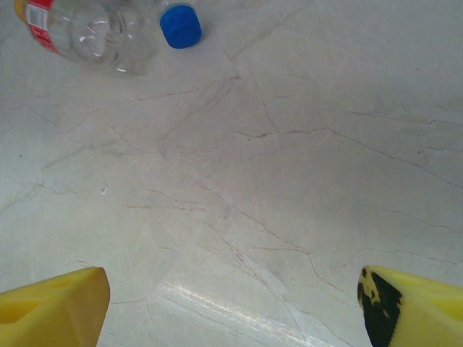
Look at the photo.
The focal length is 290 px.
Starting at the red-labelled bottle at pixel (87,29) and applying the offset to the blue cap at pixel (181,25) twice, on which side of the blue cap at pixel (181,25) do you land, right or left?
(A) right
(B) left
A
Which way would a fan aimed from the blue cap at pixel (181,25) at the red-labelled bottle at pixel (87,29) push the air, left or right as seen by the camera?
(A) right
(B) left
B
